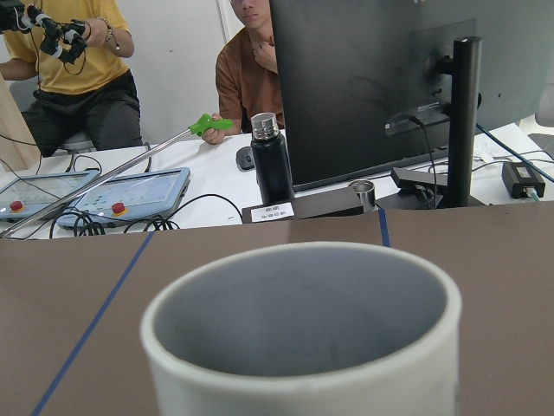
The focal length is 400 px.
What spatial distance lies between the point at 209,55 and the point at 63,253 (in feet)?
6.54

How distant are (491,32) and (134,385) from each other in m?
0.74

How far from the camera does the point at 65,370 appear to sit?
18.91 inches

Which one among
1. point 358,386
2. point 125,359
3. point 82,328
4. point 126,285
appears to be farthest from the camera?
point 126,285

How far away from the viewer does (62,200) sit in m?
1.03

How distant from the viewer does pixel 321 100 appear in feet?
2.06

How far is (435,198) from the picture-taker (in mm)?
748

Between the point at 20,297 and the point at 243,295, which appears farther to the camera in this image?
the point at 20,297

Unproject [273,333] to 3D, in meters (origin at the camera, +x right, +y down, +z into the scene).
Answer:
(-0.002, 0.046, 0.144)

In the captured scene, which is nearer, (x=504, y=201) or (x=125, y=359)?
(x=125, y=359)

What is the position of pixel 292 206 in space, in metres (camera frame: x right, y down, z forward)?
(0.027, 0.000, 0.775)

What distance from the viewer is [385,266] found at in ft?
0.43

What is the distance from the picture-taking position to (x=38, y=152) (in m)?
1.46

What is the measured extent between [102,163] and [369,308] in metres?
1.36

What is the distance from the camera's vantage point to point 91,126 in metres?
1.63

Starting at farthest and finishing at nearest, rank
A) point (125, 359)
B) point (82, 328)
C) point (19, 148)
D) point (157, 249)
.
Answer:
point (19, 148)
point (157, 249)
point (82, 328)
point (125, 359)

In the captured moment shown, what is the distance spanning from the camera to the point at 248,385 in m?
0.08

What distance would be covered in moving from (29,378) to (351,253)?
50.9 centimetres

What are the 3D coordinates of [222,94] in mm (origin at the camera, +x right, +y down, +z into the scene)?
(-218, -441, 1582)

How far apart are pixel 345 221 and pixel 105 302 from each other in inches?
14.97

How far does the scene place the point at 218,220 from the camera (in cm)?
91.1

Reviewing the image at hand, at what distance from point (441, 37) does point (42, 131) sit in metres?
1.61

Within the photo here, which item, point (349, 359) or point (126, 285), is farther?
point (126, 285)
